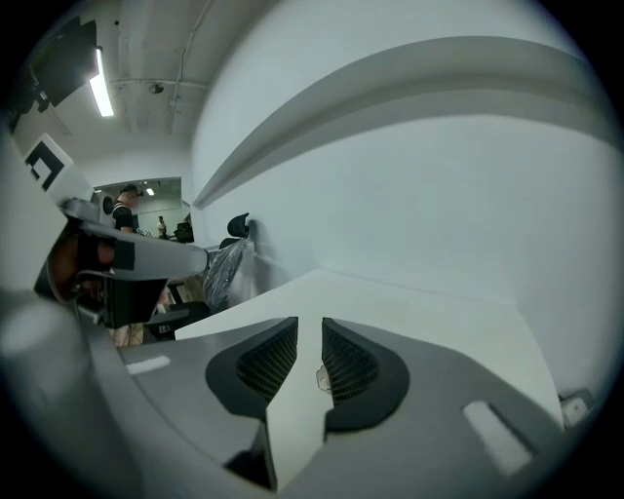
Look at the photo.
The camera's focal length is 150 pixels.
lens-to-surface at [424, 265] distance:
16.1 in
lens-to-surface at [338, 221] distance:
23.4 in
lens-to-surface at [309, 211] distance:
27.1 in
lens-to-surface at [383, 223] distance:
18.7 in
